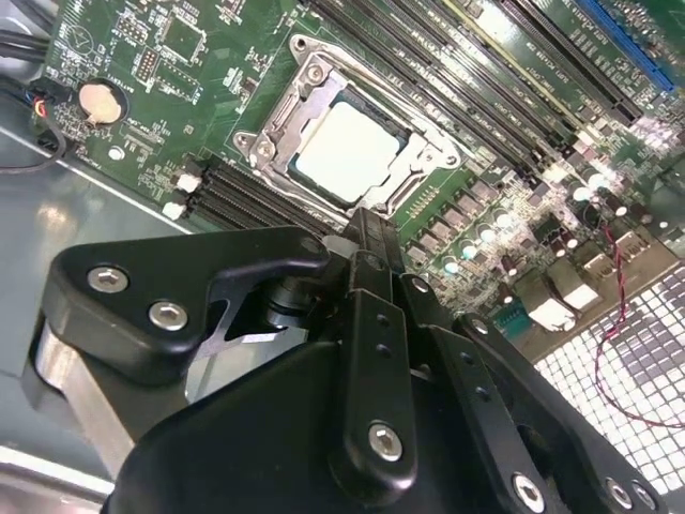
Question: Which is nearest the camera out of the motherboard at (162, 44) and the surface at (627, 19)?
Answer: Pretty sure it's the surface at (627, 19).

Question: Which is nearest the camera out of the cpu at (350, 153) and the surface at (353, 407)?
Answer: Pretty sure it's the surface at (353, 407).

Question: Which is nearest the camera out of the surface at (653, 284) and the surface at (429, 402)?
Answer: Pretty sure it's the surface at (429, 402).

